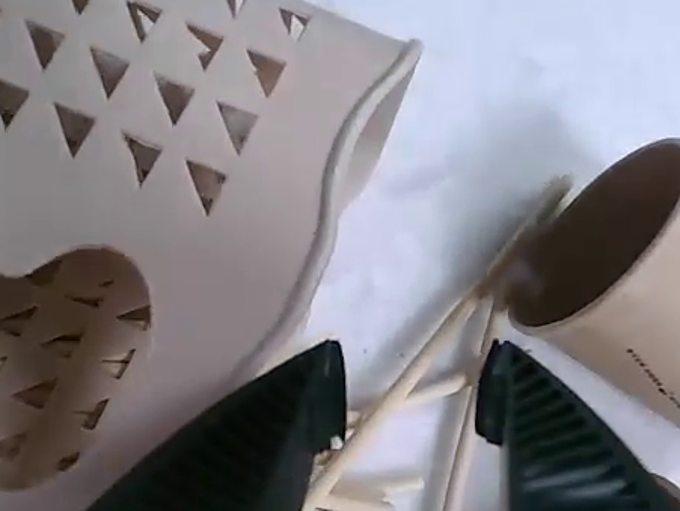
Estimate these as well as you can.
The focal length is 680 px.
Which one's further back, pixel column 137, row 440 or pixel column 41, row 362?

Pixel column 41, row 362.

does pixel column 380, row 232 sit closer to the lens than pixel column 276, row 85 does
(Y/N)

N.

What's the z-distance of pixel column 634, row 11 from the camera? No need to be exact.

~25 centimeters.

what depth is pixel column 376, row 21 at
No need to be exact.

~24 centimeters.

